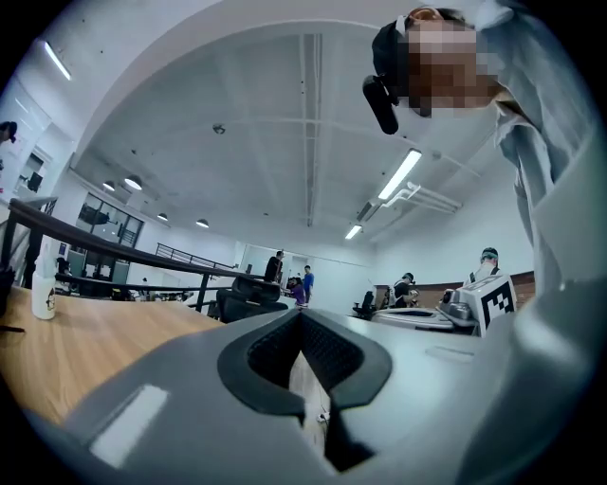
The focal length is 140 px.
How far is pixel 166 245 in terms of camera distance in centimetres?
482.2

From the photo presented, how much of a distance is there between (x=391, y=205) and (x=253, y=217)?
15.360ft

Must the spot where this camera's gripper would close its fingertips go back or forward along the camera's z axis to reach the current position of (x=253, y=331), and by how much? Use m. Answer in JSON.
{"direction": "back", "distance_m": 0.041}

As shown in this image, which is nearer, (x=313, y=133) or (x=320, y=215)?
(x=313, y=133)

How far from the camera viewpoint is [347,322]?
0.08 m

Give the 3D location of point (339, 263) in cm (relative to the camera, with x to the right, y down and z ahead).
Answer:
(147.0, 99.6, 507.2)

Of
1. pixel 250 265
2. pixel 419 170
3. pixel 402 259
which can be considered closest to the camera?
pixel 419 170

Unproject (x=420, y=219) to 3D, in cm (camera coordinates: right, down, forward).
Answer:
(319.0, -45.7, 307.8)

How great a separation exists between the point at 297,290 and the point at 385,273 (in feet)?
9.63

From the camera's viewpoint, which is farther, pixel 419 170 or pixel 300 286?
pixel 300 286

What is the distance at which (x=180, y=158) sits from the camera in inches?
115.28

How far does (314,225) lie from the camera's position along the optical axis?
558.5cm

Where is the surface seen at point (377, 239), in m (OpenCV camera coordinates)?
(2.925, 0.093, 4.899)

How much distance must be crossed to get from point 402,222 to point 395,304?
244.3 cm

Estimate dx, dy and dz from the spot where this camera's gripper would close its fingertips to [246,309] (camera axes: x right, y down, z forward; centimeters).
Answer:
(-36.0, 43.5, 75.7)

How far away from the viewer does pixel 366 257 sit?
16.268ft

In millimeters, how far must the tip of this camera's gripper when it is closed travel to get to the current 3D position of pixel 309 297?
4112

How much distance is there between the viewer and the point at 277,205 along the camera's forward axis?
4.83 metres

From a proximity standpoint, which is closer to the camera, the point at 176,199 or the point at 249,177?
the point at 249,177

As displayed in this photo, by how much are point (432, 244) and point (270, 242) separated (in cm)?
496.3

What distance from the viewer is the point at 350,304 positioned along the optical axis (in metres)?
4.56

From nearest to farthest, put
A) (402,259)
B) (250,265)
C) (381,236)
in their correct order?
(402,259) < (381,236) < (250,265)

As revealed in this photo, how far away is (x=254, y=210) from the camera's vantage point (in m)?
5.37

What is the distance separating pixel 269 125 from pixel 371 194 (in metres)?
2.73

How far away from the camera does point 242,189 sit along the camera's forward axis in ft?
13.73

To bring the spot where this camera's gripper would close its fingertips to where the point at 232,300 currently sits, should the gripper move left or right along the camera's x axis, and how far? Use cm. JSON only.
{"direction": "left", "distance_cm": 45.1}

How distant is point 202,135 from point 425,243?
5.64 m
